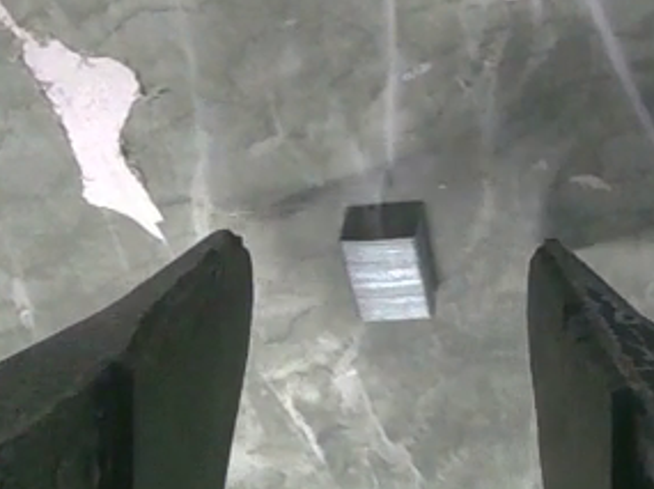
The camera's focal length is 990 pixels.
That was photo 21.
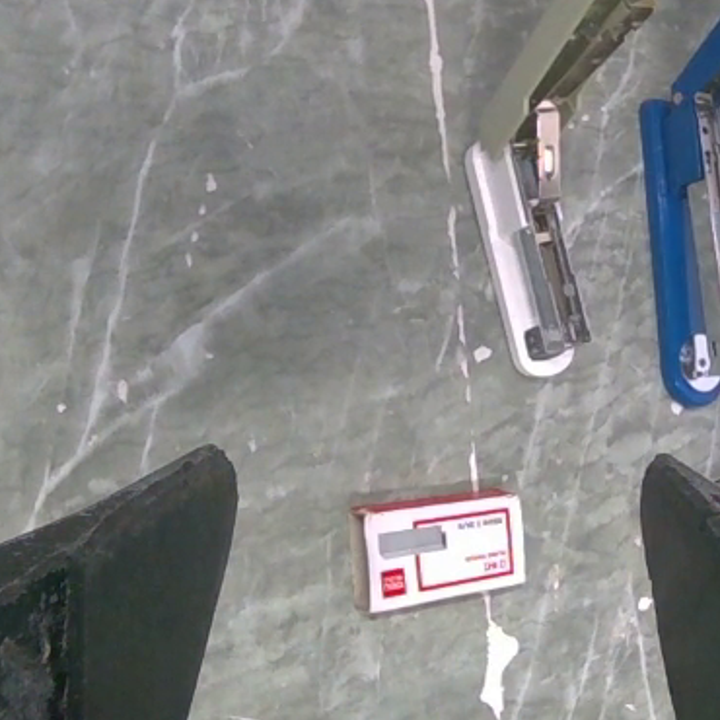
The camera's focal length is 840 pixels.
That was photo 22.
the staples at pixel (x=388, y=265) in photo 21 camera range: 6.1 inches
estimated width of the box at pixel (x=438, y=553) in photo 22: 1.6 inches
